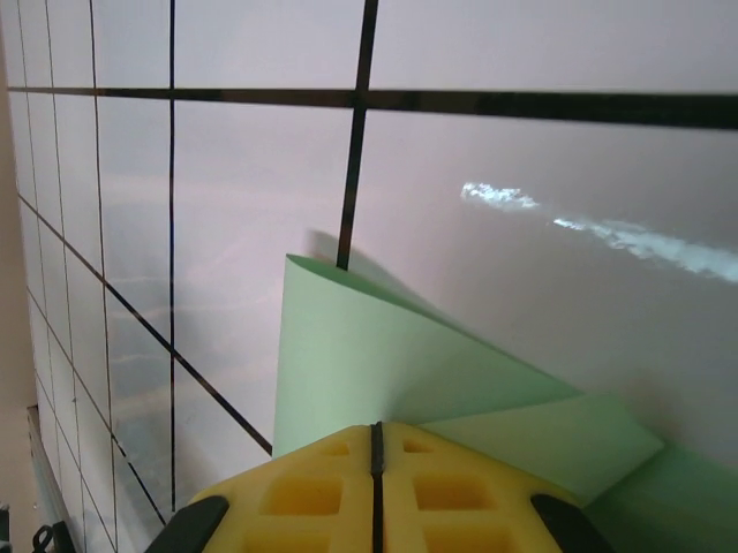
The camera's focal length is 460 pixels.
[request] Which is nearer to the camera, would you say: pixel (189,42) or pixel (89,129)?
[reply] pixel (189,42)
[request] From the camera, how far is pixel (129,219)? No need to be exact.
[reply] ~21cm
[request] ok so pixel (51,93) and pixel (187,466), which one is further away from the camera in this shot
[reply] pixel (51,93)
